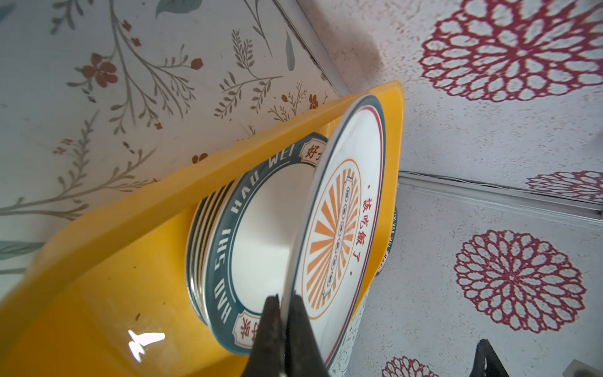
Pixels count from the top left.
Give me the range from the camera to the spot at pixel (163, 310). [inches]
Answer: 6.0 in
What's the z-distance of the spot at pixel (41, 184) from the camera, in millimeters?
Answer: 99 mm
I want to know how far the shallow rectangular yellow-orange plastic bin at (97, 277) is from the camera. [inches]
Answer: 4.7 in
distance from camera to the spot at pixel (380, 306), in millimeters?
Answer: 646 mm
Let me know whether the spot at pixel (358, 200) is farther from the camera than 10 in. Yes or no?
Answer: no
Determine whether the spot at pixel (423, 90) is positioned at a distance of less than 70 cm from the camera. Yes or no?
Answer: yes
